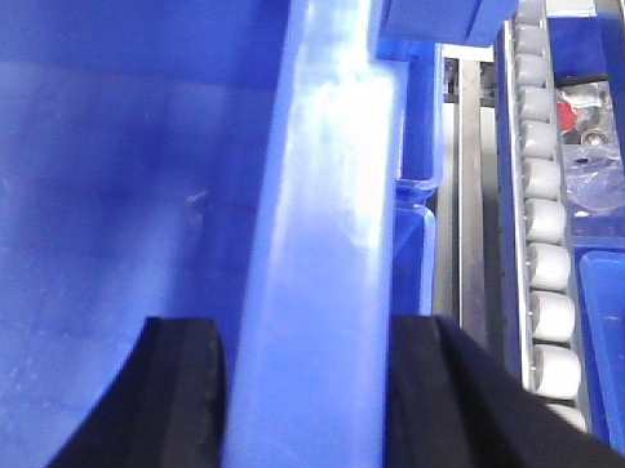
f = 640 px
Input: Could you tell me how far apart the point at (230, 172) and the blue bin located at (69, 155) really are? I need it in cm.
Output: 7.4
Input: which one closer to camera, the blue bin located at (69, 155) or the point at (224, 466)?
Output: point at (224, 466)
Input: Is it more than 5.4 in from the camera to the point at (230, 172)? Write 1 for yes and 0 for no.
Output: 1
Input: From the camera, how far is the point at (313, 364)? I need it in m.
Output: 0.102
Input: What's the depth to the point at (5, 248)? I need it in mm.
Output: 274
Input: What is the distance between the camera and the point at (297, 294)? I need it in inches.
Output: 4.2
